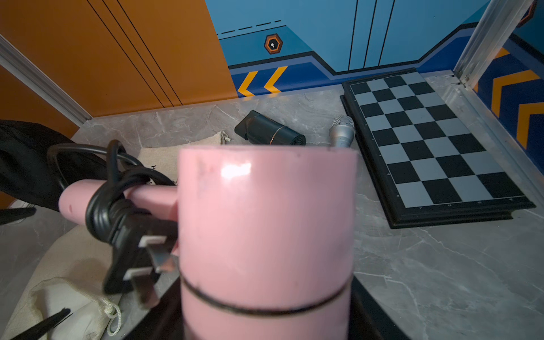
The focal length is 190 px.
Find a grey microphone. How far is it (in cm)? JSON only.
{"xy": [342, 129], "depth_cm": 36.1}
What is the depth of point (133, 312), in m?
0.30
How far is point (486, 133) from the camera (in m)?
0.34
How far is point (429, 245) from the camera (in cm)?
27.1
